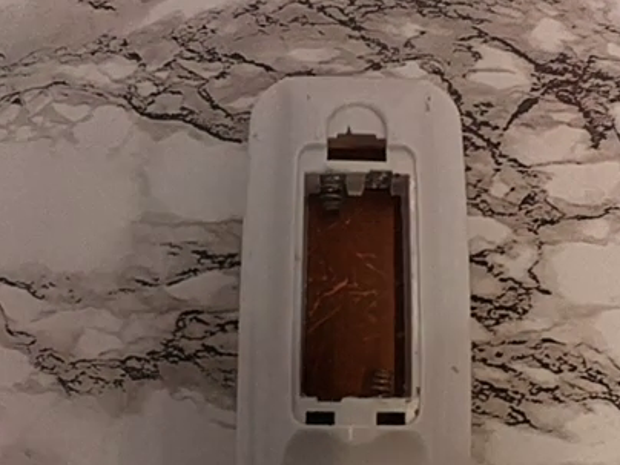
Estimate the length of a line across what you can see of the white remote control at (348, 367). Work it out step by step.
Physical span ≈ 4.7 cm
Edges: (238, 367), (470, 367)
Apparent span = 470 - 238 = 232 px
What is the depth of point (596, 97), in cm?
13.1
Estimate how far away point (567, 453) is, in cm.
11.7
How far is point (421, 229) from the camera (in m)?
0.104
